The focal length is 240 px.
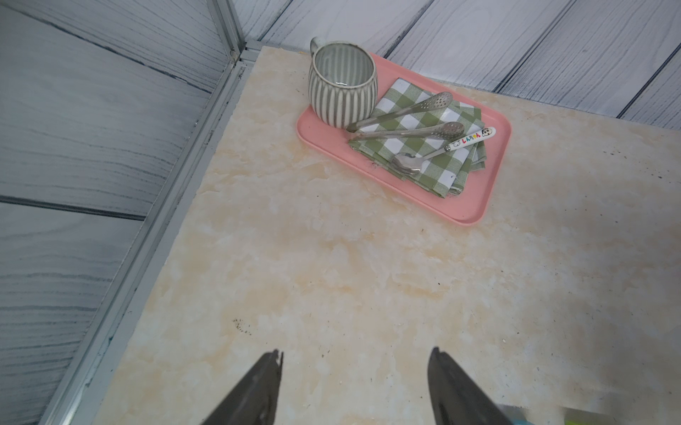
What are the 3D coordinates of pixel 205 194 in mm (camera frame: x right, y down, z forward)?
(-196, -37, 329)

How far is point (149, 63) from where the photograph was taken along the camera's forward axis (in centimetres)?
33.3

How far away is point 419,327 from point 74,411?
0.391 meters

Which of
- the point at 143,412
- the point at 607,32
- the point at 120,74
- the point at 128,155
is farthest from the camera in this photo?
the point at 607,32

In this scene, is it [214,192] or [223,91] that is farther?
[223,91]

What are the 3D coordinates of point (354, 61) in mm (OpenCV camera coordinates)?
(11, -225, 354)

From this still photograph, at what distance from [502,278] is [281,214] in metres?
0.304

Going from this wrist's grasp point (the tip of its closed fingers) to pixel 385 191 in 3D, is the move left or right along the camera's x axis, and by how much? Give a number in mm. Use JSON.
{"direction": "right", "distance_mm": 56}

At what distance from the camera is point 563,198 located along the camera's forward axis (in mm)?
364

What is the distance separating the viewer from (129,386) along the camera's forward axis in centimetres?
24.8

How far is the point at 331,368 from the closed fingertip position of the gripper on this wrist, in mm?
200

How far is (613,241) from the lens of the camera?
1.126 ft

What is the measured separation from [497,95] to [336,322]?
1.515ft

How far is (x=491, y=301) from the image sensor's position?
30.3cm

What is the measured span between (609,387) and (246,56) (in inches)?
28.75

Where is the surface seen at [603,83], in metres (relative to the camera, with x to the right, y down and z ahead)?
(0.454, -0.234, 0.423)

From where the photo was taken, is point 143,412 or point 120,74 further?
point 120,74

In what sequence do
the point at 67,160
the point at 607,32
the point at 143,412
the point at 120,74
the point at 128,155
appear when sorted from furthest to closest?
the point at 607,32, the point at 128,155, the point at 120,74, the point at 67,160, the point at 143,412

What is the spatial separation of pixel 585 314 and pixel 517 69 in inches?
15.50

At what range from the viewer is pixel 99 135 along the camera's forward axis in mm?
288

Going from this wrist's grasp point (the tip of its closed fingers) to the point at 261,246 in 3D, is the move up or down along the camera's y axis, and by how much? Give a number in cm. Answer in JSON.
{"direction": "up", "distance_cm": 2.2}

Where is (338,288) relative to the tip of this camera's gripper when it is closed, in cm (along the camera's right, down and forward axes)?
(-1.1, 2.5, 20.1)

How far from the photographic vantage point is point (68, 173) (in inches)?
10.42

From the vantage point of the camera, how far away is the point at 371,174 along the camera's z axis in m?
0.352

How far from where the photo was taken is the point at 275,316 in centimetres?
28.0

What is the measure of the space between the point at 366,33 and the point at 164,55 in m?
0.328
